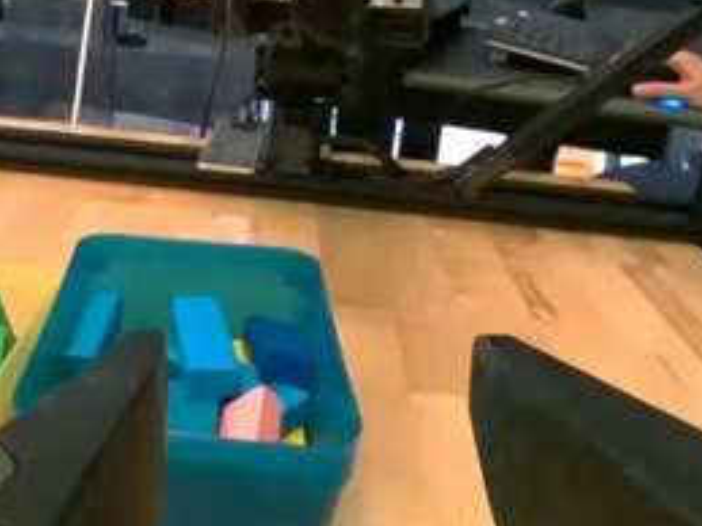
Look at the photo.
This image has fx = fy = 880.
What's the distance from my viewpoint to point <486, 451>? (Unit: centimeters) That's 10.5 cm.
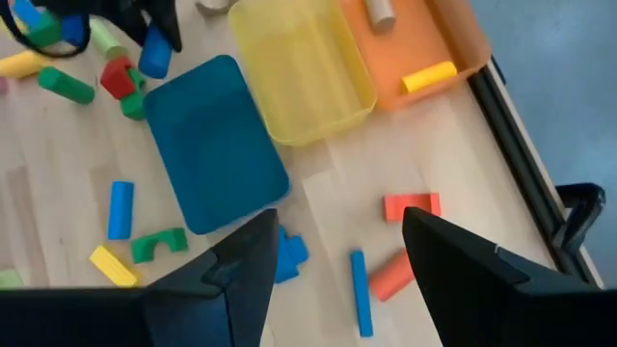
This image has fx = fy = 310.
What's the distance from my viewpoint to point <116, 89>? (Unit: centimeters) That's 40.7 cm.
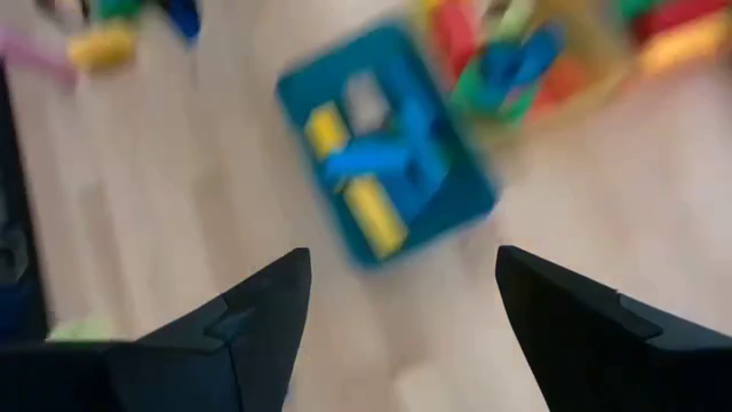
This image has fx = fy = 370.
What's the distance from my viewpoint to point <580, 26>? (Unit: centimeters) That's 30.2 cm.
